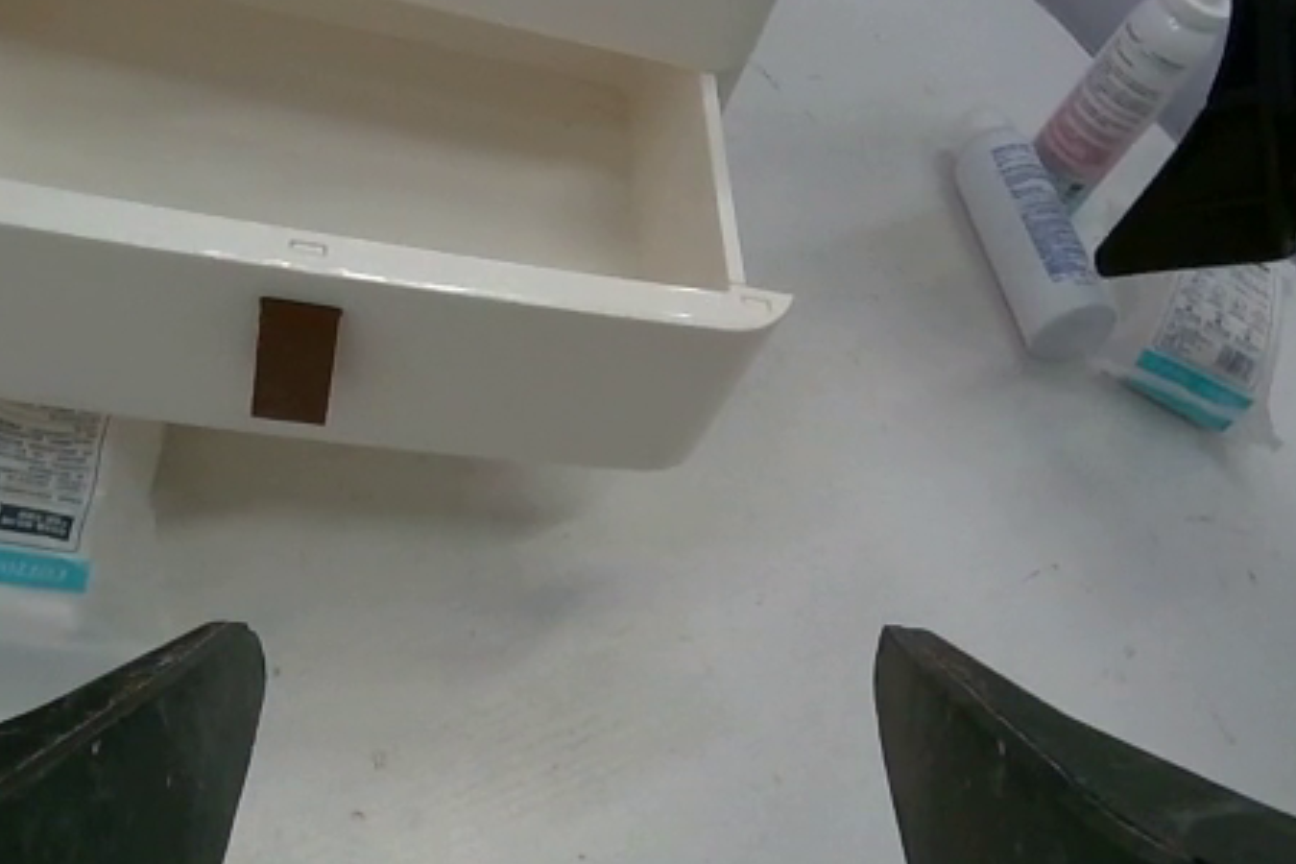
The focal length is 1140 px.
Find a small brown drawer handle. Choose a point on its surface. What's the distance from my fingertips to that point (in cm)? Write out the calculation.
Where the fingertips would meet: pixel (562, 651), depth ≈ 14.9 cm
Small brown drawer handle: pixel (295, 347), depth ≈ 29.3 cm
Ahead = object depth − fingertip depth = 29.3 − 14.9 = 14.4 cm
Right of the fingertips ≈ -7.4 cm
Down from the fingertips ≈ -6.3 cm
Distance = √(ahead² + right² + down²) = √(14.4² + (-7.4)² + (-6.3)²) = 17.4 cm
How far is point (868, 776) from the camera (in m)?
0.43
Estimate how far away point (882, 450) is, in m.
0.51
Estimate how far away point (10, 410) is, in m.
0.35
